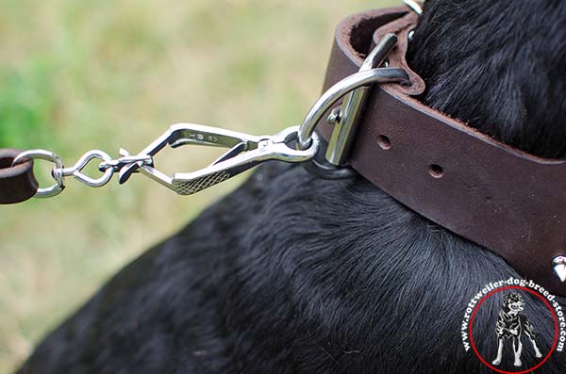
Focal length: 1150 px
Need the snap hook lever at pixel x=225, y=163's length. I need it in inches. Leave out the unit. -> 2.8
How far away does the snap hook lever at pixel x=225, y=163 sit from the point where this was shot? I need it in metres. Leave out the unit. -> 0.396
